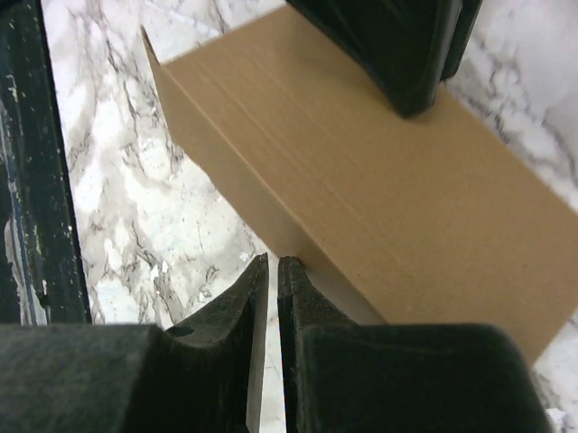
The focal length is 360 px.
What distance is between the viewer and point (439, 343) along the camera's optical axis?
3.3cm

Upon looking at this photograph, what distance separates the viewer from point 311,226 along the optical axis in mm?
121

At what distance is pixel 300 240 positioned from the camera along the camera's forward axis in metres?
0.130

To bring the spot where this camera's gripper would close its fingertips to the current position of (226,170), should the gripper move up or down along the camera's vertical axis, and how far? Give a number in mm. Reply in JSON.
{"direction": "up", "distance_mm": 39}

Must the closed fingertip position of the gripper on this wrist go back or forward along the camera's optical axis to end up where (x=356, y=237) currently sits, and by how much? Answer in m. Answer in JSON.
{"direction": "back", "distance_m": 0.028}

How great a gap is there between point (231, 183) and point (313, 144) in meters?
0.047

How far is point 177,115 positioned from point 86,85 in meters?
0.184

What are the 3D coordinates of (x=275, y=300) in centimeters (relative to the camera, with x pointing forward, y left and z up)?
(23.4, 1.0, -5.4)

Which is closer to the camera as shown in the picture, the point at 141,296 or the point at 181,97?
the point at 181,97

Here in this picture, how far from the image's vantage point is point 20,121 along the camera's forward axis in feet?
1.062

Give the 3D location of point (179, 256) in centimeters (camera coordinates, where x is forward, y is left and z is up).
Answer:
(26.2, 8.2, -2.8)

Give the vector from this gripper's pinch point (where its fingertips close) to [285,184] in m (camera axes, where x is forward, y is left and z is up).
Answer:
(-0.023, -0.005, 0.030)

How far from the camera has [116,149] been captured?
28.3 cm

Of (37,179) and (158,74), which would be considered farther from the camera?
(37,179)

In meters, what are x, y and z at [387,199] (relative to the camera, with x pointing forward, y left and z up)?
(0.127, -0.035, 0.007)

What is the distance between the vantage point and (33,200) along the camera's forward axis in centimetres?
31.8

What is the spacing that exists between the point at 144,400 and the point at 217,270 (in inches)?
8.80

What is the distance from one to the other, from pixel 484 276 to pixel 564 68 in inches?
5.35

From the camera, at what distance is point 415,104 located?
13.3 centimetres

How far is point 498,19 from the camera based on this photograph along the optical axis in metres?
0.190

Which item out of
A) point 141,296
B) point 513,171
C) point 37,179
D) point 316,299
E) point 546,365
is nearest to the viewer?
point 316,299

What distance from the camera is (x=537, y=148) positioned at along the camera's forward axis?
0.183 metres

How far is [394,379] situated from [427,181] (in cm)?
11.2

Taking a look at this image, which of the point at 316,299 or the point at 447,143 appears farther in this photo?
the point at 447,143

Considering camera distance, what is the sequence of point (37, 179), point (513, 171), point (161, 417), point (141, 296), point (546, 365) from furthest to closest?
point (37, 179) → point (141, 296) → point (546, 365) → point (513, 171) → point (161, 417)

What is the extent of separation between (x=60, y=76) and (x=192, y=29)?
13.9cm

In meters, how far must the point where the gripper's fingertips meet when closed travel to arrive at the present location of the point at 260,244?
0.091
